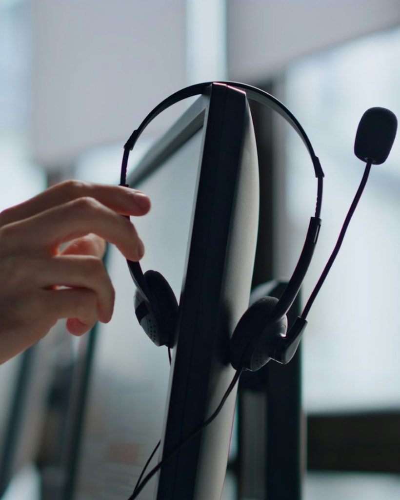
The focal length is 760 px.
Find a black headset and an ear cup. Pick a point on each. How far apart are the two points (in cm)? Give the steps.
Black headset: at (266, 311), depth ~ 47.8 cm
Ear cup: at (161, 309), depth ~ 49.6 cm
Offset in the image plane ~ 6.6 cm
Depth offset = 49.6 - 47.8 = 1.8 cm
Distance = sqrt(offset in the image plane**2 + depth offset**2) = sqrt(6.6**2 + 1.8**2) = 6.8 cm
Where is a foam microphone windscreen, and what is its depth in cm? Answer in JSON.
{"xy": [375, 135], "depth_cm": 54.0}
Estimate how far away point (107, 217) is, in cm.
47.0
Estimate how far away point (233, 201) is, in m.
0.458
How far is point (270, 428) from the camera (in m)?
0.659
